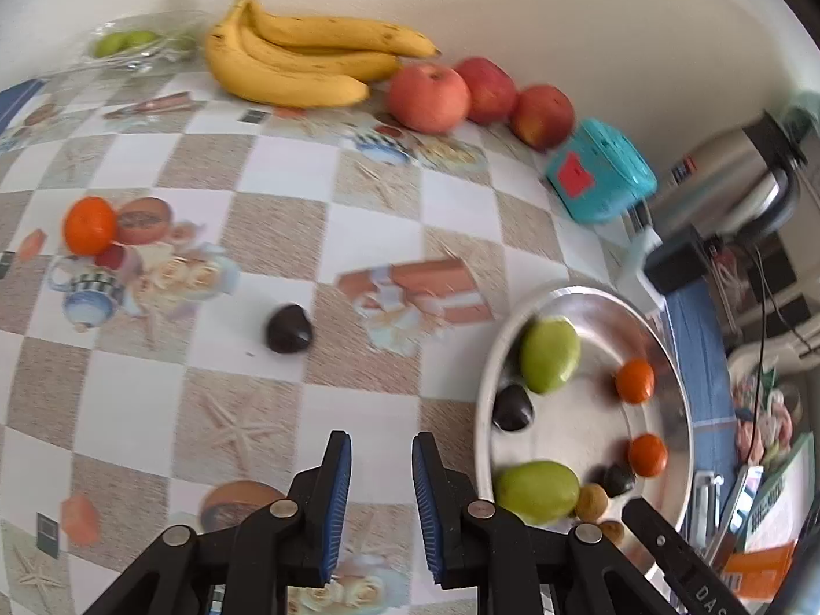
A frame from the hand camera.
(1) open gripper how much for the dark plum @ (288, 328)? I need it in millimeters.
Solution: 26 mm
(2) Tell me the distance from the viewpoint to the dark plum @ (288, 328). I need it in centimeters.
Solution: 17.5 cm
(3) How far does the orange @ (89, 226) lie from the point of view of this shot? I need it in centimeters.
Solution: 15.3 cm
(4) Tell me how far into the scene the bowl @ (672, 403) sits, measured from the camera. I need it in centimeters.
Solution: 22.7 cm
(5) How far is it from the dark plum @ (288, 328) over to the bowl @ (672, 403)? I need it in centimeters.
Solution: 30.9 cm
